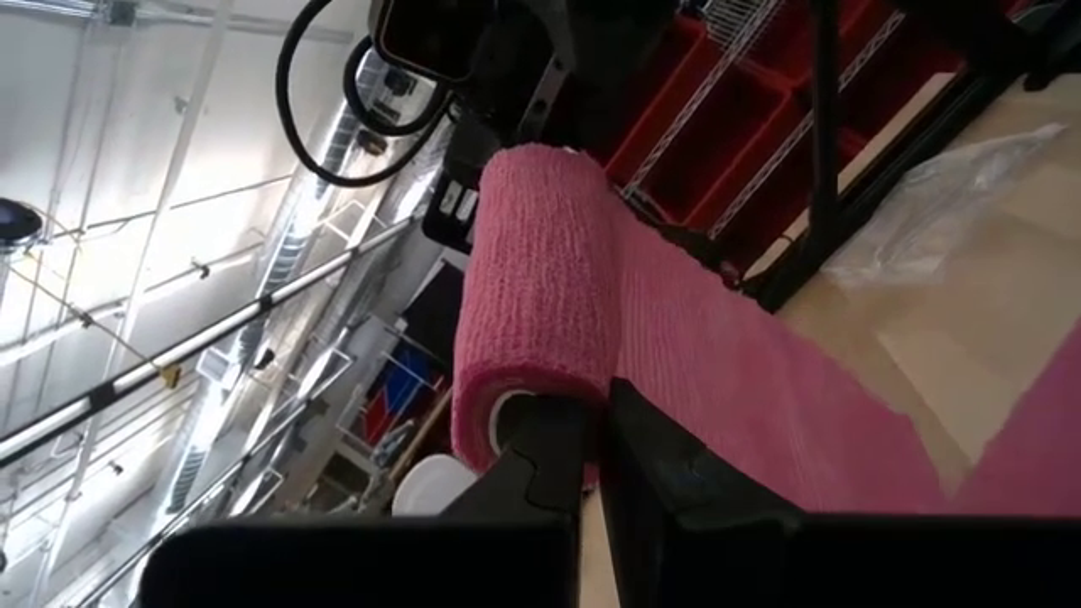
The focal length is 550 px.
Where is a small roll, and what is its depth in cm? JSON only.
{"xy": [537, 328], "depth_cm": 10.0}
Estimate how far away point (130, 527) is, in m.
4.82
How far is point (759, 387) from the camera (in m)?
0.15
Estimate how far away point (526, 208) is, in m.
0.13
